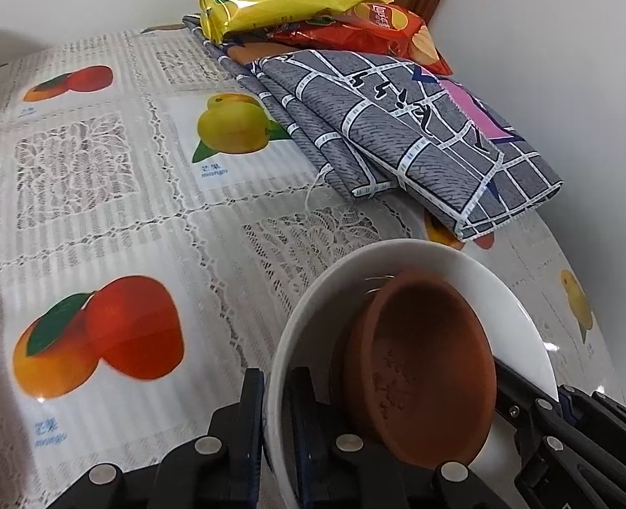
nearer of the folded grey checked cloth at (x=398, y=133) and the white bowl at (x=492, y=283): The white bowl.
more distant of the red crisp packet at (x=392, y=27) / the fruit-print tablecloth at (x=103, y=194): The red crisp packet.
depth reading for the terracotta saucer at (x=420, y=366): 13.1 cm.
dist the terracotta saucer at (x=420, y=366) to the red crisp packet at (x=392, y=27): 36.0 cm.
